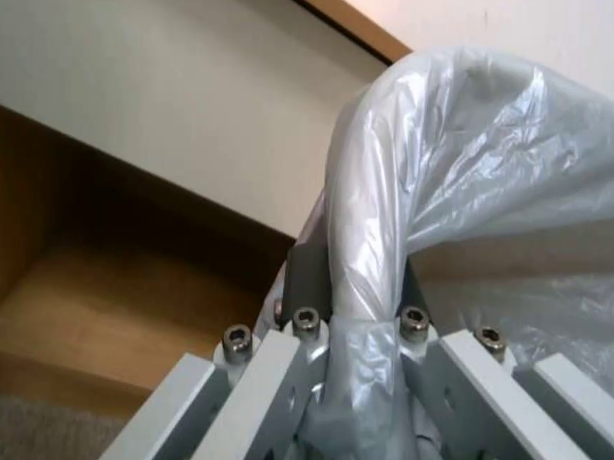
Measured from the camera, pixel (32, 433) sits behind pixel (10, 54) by 5 inches.
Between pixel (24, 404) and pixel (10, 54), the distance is 12 inches.
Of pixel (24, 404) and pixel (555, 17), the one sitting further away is pixel (555, 17).
